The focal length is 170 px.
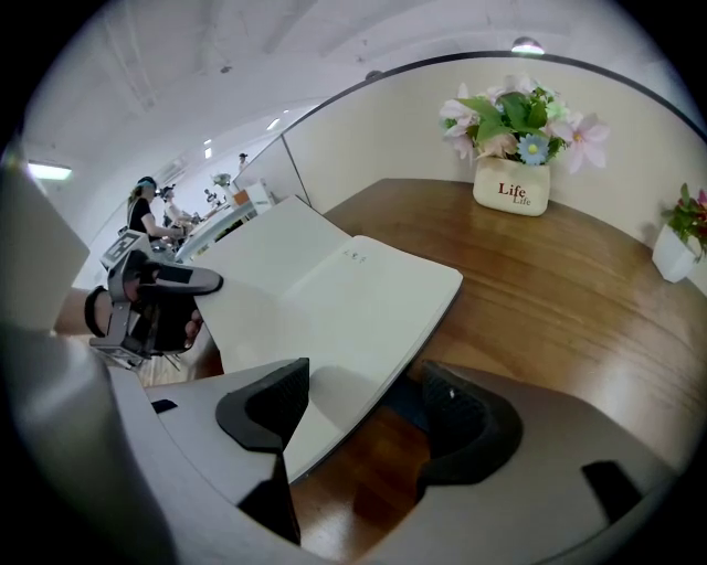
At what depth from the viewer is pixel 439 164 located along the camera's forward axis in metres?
0.308

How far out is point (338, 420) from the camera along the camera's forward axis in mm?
83

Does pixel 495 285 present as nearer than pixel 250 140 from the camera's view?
Yes

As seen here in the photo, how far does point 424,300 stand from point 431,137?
1.213ft

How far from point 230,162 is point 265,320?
18.986ft

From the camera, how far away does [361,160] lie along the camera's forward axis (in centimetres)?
43.5

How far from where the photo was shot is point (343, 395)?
0.094 metres

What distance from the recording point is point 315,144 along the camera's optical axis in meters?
0.494

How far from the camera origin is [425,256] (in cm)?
17.5

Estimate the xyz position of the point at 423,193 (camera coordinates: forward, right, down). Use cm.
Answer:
(29.5, 12.1, -17.1)

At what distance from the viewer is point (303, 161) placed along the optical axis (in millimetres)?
605

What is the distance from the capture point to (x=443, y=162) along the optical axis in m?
0.298

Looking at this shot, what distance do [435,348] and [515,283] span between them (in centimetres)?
10.0

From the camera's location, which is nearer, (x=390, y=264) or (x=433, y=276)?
(x=433, y=276)

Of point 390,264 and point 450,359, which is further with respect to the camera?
point 390,264

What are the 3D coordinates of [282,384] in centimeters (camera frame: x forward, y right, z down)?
(6.5, -3.7, 4.8)

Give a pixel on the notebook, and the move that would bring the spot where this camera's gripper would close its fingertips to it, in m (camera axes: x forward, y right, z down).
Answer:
[330, 288], offset (0.053, -0.023, -0.045)

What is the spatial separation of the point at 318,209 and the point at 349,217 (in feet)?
1.895
